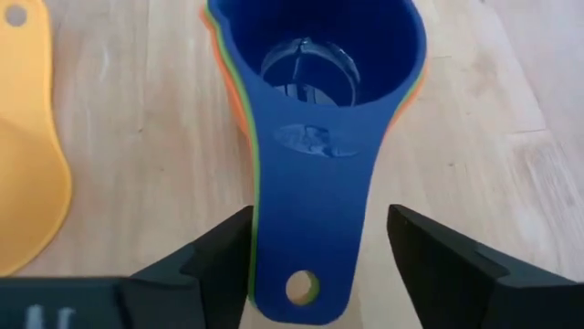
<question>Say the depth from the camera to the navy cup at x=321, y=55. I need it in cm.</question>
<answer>roughly 14.3 cm</answer>
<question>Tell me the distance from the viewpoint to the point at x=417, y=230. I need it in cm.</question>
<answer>roughly 8.5 cm</answer>
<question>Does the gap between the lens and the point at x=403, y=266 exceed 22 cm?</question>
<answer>no</answer>
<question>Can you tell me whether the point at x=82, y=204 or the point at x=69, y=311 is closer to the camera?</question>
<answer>the point at x=69, y=311</answer>
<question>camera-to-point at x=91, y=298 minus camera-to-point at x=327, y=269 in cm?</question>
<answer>roughly -5.7 cm</answer>
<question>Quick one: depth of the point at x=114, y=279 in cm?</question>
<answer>roughly 3.6 cm</answer>
